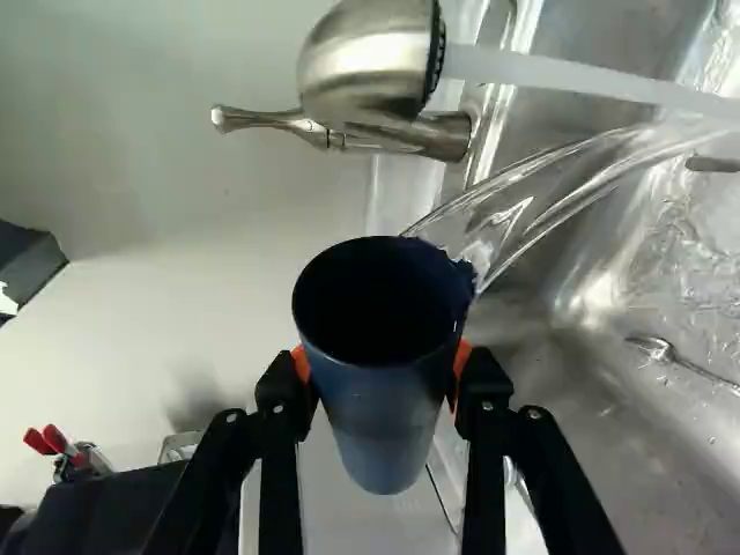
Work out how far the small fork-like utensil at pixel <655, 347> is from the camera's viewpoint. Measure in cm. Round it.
about 34 cm

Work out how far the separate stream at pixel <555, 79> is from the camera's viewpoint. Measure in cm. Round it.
about 12 cm

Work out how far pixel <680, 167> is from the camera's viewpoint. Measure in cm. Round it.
about 30 cm

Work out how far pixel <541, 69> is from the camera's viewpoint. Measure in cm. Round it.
about 12 cm

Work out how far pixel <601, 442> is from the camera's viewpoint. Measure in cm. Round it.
about 31 cm

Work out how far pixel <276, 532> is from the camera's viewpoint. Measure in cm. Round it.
about 8 cm

